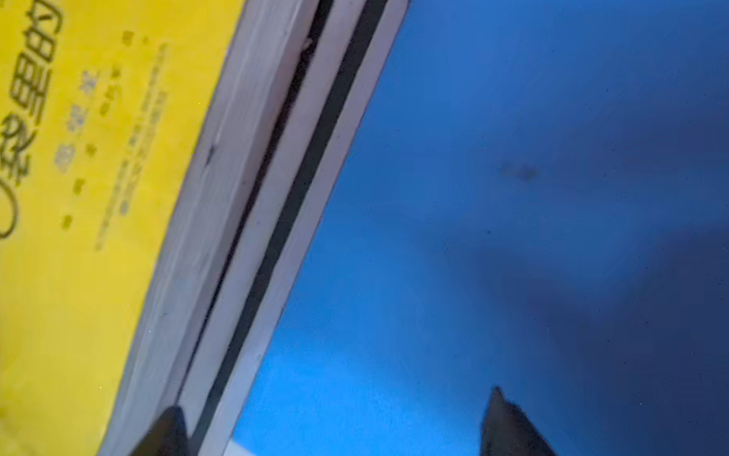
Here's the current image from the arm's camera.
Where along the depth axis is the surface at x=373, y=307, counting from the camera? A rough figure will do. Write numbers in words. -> fifteen centimetres
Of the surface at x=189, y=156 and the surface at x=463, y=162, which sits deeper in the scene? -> the surface at x=463, y=162
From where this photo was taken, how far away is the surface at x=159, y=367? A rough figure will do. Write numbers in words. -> thirteen centimetres
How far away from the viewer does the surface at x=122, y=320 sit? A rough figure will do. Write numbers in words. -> twelve centimetres
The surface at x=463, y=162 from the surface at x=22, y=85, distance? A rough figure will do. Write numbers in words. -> twelve centimetres
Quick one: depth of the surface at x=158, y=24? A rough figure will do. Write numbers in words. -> eleven centimetres
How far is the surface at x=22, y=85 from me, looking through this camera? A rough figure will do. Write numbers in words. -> thirteen centimetres
